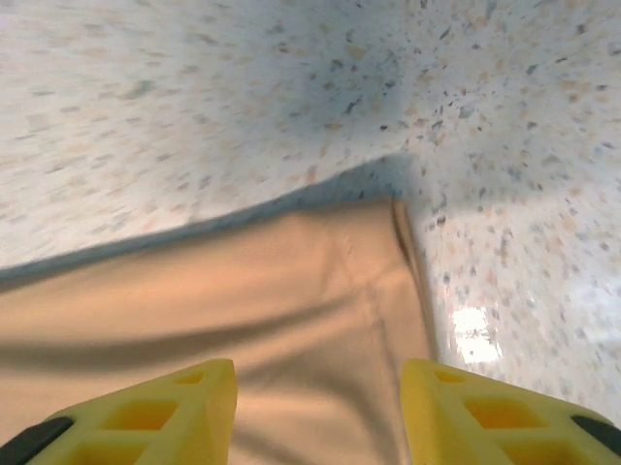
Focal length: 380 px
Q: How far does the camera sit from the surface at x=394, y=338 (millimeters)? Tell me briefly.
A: From where the picture was taken, the surface at x=394, y=338 is about 135 millimeters away.
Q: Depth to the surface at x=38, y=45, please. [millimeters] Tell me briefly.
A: From the viewpoint of this photo, the surface at x=38, y=45 is 115 millimeters away.
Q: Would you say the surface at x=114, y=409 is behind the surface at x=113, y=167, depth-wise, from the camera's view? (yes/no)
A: no
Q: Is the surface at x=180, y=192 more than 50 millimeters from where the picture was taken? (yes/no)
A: yes
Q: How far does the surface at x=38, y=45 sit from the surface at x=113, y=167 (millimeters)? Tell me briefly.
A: The real-world distance between the surface at x=113, y=167 and the surface at x=38, y=45 is approximately 41 millimeters.
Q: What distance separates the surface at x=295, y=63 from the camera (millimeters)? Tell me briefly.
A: The surface at x=295, y=63 sits 110 millimeters from the camera.
